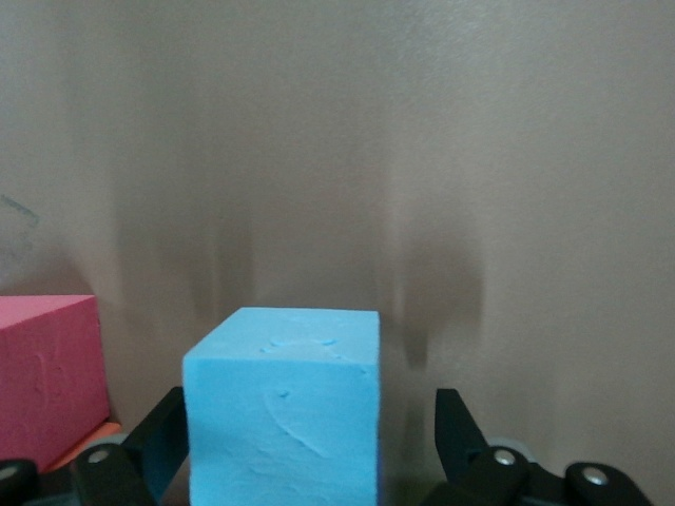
Question: Seen in this image, does the pinkish-red block at pixel x=53, y=376 lie left or right of the gripper?
Answer: left

Question: Relative to the pinkish-red block at pixel x=53, y=376, tell me if the light blue foam cube at pixel x=282, y=382 is right or left in the image.
Answer: right

Question: Gripper should close in on the light blue foam cube at pixel x=282, y=382. Down or up in the image?
Answer: up

Question: In which vertical direction, as seen in the image, should the gripper move to get closer to the pinkish-red block at pixel x=53, y=376?
Answer: up

